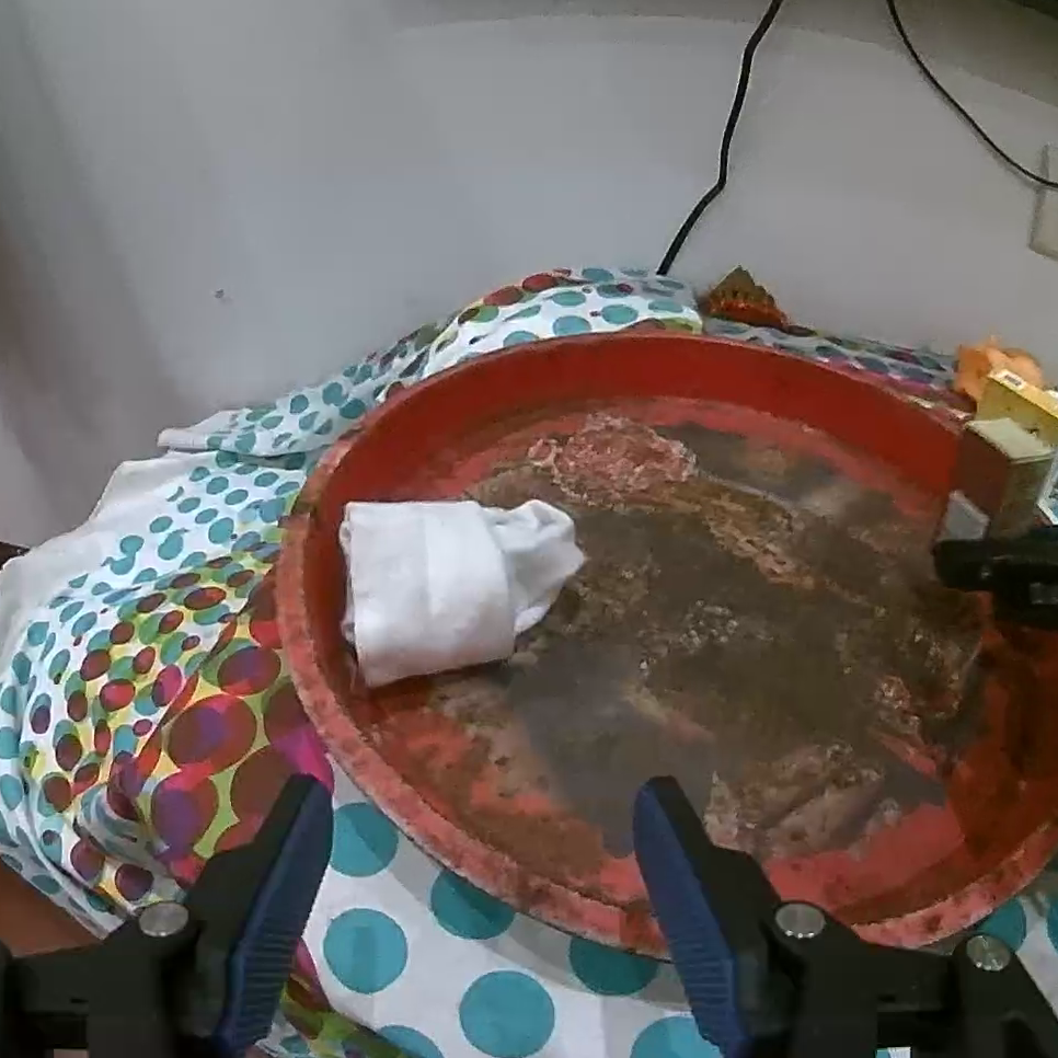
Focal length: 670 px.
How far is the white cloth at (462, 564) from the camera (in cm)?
22.2
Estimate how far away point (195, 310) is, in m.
0.652
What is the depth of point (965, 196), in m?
0.329
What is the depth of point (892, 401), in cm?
29.9
